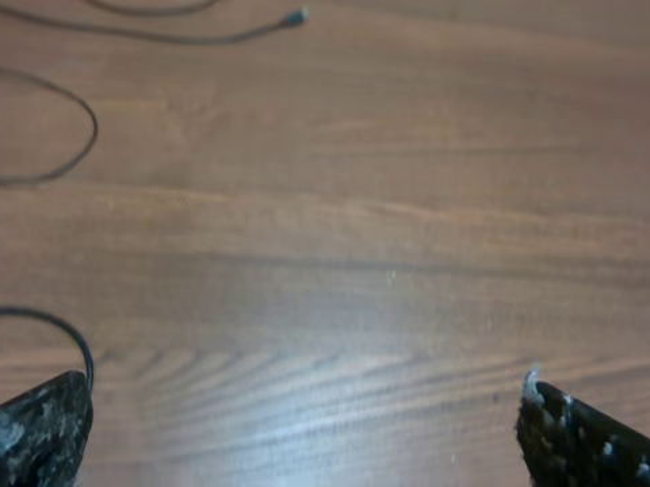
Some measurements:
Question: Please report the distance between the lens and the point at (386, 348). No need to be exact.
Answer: 0.38 m

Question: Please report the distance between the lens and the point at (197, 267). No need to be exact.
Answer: 0.39 m

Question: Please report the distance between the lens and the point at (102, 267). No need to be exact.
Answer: 0.37 m

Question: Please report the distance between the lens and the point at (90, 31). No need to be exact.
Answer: 0.52 m

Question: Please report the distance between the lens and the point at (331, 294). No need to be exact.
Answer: 0.40 m

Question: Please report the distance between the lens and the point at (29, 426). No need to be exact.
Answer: 0.07 m

